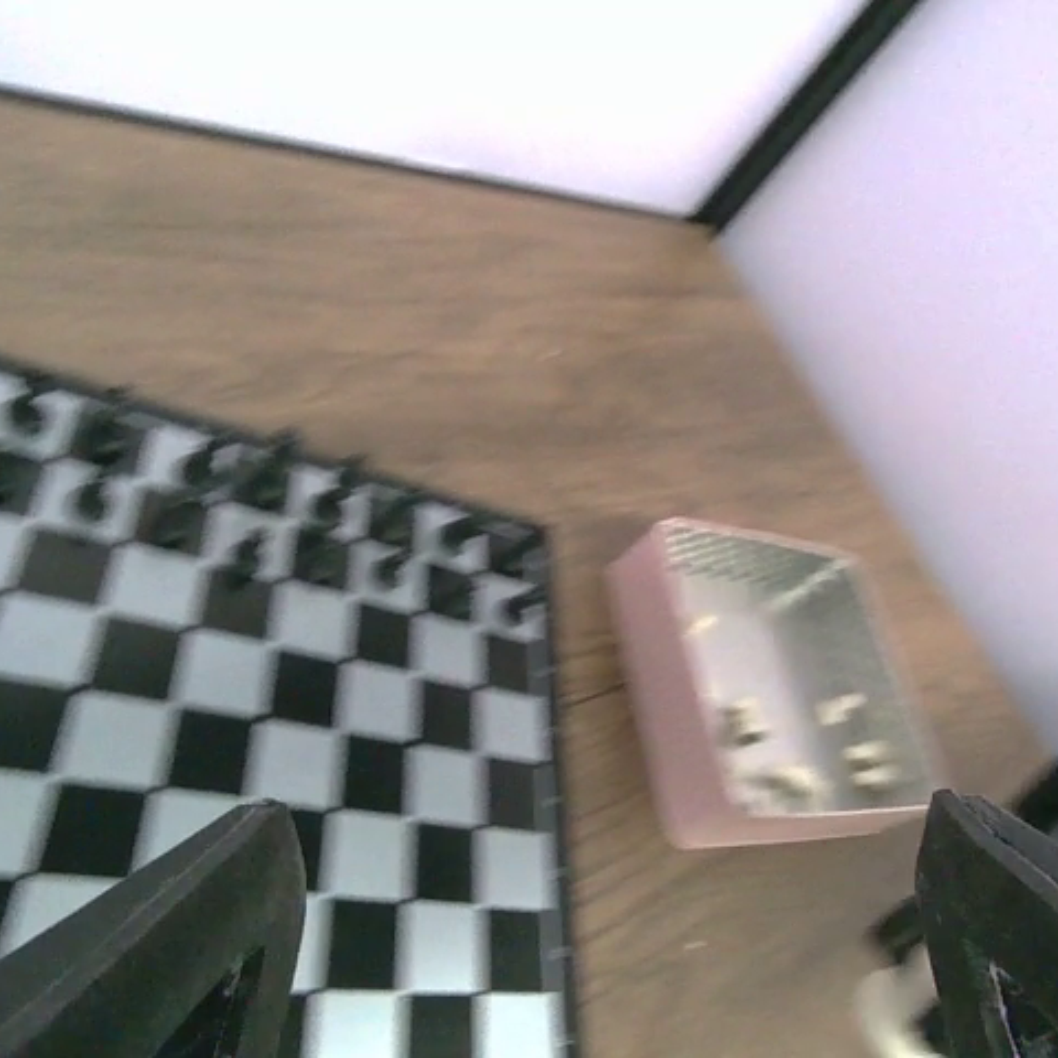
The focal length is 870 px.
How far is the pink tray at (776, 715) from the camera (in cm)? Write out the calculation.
True span ~ 18.2 cm
Opposite edges: (738, 530), (810, 837)
Apparent span = sqrt((810 - 738)**2 + (837 - 530)**2) = 315 px
Depth = focal length * true span / apparent span = 870 * 18.2 / 315 = 50.3 cm
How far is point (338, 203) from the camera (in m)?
0.558
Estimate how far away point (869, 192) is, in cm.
79.2
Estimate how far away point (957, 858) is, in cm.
8.5
